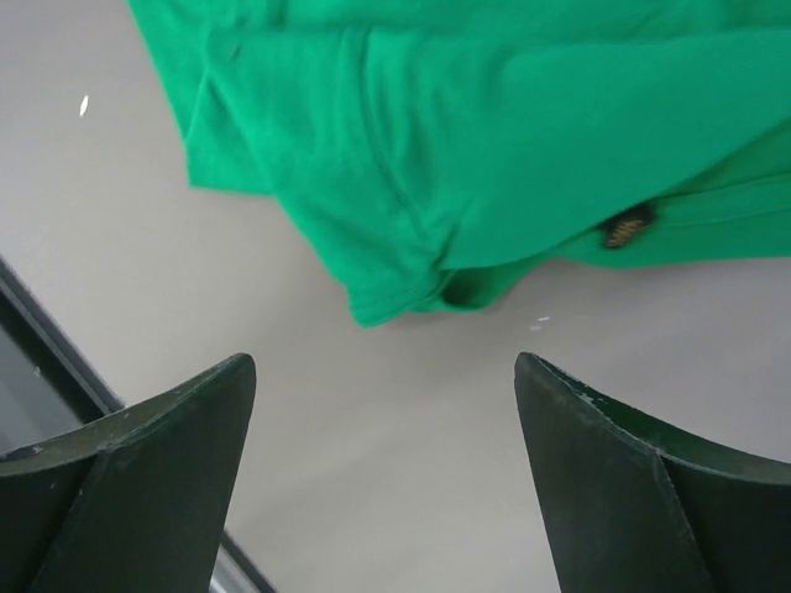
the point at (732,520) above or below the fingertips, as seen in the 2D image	below
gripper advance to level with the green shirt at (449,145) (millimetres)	55
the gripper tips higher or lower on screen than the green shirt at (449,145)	lower
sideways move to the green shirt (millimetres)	21 to the right
